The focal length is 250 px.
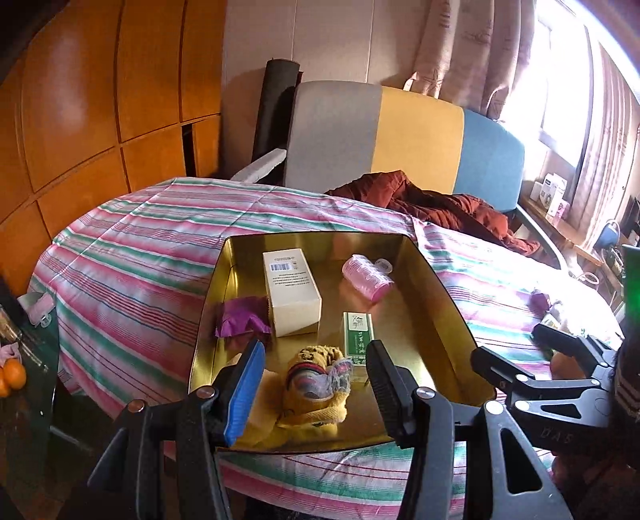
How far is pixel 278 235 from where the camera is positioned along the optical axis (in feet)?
1.123

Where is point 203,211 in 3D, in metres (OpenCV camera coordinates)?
(-0.247, -0.151, 0.494)

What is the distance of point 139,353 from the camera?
233mm

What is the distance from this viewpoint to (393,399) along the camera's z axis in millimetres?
76

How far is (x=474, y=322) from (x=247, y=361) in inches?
13.26

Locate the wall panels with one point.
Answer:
[88, 112]

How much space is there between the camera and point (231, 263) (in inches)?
13.72

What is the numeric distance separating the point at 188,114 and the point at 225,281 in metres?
1.088

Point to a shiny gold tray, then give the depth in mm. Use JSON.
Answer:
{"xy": [436, 288], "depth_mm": 291}

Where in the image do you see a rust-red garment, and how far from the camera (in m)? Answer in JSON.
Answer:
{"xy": [440, 204], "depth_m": 0.616}

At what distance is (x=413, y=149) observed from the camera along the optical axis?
872 millimetres

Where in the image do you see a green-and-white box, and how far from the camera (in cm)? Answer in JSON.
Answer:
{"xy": [357, 334], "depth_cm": 24.1}

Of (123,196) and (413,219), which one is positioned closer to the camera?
(413,219)

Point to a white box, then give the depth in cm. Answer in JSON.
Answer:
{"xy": [294, 298], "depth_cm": 24.9}

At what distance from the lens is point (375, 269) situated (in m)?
0.330

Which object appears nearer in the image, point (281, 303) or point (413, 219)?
point (281, 303)

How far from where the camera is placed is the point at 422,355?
0.264 metres

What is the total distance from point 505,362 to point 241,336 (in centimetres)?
25.4

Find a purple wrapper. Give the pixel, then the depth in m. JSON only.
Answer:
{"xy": [240, 320], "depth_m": 0.255}

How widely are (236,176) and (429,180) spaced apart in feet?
2.555

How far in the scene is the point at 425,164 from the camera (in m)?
0.889

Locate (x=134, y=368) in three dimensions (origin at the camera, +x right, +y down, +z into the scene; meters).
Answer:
(-0.211, 0.104, 0.217)

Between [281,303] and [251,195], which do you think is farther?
[251,195]
